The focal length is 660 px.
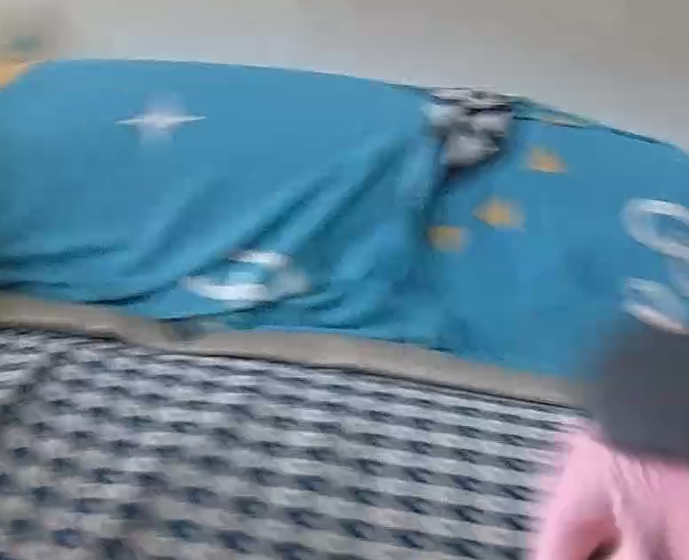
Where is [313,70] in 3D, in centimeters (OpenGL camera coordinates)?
(-2.4, 16.2, -49.7)

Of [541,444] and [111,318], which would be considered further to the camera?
[111,318]

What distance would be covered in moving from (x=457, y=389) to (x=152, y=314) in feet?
0.682

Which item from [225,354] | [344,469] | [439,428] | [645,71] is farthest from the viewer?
[645,71]

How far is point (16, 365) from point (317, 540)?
0.223 metres

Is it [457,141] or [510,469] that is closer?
[510,469]

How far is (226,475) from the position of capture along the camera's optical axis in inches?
12.08

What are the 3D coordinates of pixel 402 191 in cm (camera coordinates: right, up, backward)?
(3.6, 5.7, -42.3)

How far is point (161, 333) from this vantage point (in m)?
0.426

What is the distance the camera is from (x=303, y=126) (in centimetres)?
43.4

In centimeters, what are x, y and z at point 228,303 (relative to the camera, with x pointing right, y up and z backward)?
(-7.6, -1.5, -43.5)

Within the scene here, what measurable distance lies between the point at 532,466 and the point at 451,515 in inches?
2.54

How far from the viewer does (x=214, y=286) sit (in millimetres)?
438

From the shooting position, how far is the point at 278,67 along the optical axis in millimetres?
459

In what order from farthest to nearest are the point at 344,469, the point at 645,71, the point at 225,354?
the point at 645,71 → the point at 225,354 → the point at 344,469

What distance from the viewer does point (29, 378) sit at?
0.359 meters

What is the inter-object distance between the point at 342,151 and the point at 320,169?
0.71 inches

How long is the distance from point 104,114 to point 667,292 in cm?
40.5

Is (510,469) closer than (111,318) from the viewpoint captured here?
Yes

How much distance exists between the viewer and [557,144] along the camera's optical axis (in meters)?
0.425

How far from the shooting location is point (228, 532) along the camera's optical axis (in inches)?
10.74

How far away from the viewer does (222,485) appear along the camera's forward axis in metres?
0.301

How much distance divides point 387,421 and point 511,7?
12.73 inches
